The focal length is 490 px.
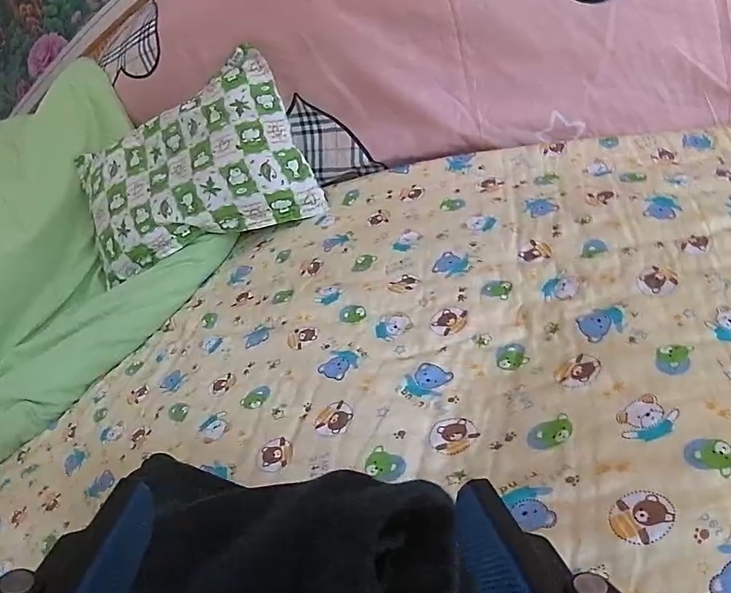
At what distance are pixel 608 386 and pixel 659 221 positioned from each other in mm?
176

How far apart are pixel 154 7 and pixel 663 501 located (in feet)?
2.756

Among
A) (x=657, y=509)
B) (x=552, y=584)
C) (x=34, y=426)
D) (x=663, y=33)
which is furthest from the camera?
(x=34, y=426)

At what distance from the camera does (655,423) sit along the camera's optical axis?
226 mm

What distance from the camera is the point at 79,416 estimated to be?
1.627ft

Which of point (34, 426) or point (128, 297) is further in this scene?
point (128, 297)

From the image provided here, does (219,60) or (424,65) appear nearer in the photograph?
(424,65)

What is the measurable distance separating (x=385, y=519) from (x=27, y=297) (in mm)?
732

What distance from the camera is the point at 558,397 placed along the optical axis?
282 mm

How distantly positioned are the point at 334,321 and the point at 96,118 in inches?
22.74

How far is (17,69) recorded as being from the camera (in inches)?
41.27

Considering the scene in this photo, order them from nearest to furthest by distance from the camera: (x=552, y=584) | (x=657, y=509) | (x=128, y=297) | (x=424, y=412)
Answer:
(x=552, y=584) → (x=657, y=509) → (x=424, y=412) → (x=128, y=297)

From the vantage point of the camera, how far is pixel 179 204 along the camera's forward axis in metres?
0.610

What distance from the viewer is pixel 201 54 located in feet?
2.017

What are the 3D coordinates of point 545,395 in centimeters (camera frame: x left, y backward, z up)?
(-11.4, -29.1, -5.9)

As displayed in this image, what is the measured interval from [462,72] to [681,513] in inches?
19.38

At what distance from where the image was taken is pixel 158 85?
2.177 feet

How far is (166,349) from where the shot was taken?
1.780 ft

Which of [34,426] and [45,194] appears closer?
[34,426]

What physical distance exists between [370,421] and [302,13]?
1.611 feet

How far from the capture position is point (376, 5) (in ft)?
1.653

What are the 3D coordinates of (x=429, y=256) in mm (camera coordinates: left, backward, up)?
(-62, -472, 39)

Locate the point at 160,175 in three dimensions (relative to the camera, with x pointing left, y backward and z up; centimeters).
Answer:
(27.7, -62.5, 17.4)
